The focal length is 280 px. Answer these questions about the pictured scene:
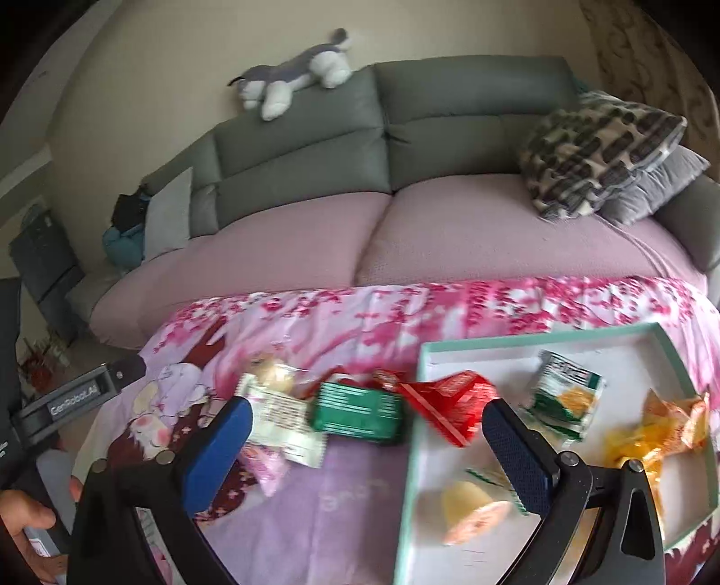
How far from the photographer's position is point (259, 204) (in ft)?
3.188

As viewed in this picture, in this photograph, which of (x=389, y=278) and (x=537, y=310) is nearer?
(x=537, y=310)

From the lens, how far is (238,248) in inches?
28.28

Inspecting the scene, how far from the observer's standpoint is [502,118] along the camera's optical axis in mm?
655

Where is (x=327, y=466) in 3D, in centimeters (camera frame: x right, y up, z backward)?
(-3.3, -13.1, -21.7)

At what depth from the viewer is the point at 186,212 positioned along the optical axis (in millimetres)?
1046

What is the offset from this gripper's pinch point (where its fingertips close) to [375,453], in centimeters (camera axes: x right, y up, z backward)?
(0.8, -8.0, -8.8)

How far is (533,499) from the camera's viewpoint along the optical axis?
5.9 centimetres

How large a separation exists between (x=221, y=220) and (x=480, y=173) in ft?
3.515

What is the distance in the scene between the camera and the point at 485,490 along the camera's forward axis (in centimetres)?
16.5

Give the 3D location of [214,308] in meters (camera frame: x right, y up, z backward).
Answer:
(-0.290, 0.017, -0.477)

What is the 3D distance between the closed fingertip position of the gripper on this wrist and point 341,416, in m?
0.095

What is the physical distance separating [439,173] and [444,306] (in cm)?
65.2

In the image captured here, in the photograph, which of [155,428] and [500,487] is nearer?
[500,487]

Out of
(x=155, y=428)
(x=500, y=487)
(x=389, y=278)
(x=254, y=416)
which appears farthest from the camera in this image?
(x=389, y=278)

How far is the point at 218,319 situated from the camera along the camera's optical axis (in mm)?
435

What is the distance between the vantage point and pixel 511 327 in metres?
0.275

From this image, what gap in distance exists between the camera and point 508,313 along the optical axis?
11.55 inches

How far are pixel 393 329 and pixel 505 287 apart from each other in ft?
0.526

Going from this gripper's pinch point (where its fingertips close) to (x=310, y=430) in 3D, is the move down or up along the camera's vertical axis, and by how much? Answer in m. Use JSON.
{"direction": "down", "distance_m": 0.060}

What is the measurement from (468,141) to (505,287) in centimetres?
65.1

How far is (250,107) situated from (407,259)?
1.152 m

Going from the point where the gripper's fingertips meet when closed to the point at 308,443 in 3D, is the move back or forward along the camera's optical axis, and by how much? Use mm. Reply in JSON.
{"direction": "forward", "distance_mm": 86}

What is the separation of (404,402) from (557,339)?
16.6 cm

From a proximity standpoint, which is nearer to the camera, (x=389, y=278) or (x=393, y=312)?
(x=393, y=312)

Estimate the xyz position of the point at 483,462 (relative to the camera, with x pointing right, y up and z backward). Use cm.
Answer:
(9.5, -11.6, -18.5)

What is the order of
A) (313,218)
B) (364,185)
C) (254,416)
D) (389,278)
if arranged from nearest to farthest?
(254,416) < (389,278) < (313,218) < (364,185)
